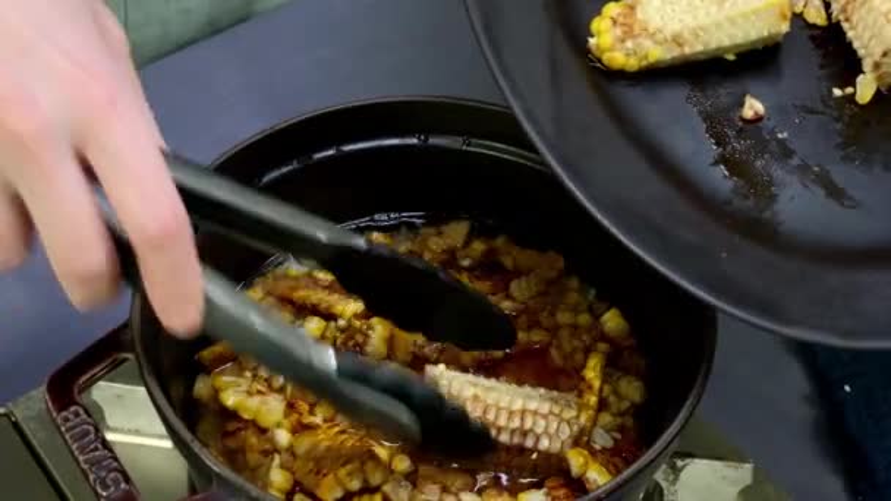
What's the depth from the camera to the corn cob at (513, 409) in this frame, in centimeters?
72.2
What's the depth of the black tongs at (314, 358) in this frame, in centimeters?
59.9
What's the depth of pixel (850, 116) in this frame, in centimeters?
77.4
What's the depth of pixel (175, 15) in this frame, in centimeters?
99.6
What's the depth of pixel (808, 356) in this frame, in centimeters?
88.4
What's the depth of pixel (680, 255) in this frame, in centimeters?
68.8
